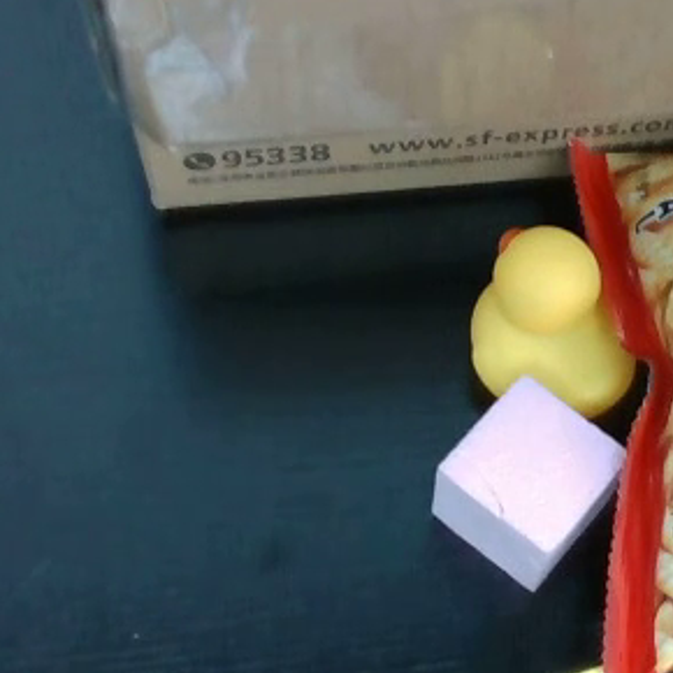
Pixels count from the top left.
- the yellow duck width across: 39 millimetres.
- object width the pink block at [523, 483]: 39 millimetres.
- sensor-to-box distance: 342 millimetres.
